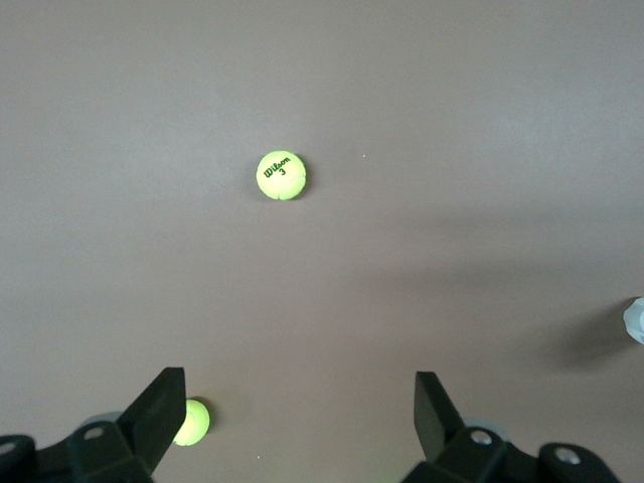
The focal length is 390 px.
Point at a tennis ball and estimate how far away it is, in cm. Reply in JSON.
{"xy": [280, 170], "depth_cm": 52.5}
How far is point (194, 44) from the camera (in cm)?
55.8
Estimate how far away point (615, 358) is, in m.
0.620
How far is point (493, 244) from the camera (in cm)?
59.5
